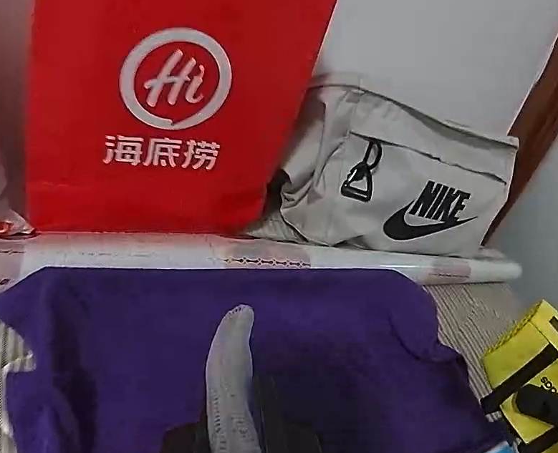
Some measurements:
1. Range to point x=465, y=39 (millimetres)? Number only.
538
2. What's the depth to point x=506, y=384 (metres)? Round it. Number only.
0.24
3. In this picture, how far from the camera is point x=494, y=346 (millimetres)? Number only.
247
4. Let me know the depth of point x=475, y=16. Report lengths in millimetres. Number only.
515
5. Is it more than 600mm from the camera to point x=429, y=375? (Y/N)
N
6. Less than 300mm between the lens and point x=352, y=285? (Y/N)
N
